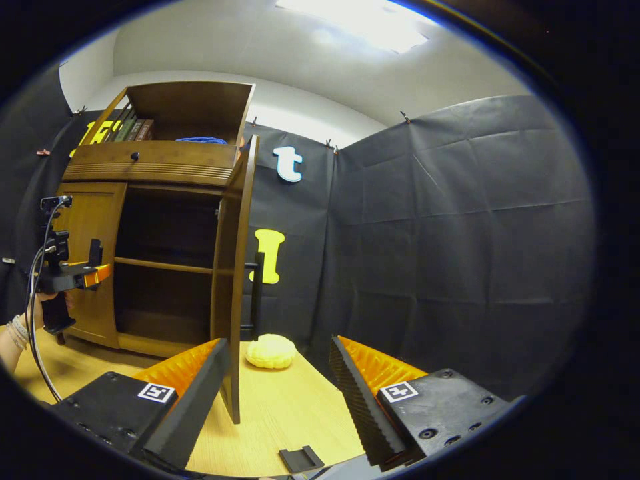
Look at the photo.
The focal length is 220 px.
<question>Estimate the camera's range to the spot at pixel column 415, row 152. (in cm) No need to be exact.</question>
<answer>86cm</answer>
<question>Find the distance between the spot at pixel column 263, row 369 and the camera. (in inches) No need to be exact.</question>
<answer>24in</answer>
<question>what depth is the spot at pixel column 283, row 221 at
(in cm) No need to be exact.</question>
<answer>118cm</answer>
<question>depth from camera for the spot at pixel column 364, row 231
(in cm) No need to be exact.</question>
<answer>107cm</answer>
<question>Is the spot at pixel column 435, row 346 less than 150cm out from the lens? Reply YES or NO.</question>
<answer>YES</answer>
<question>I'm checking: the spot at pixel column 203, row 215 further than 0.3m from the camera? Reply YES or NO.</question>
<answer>YES</answer>
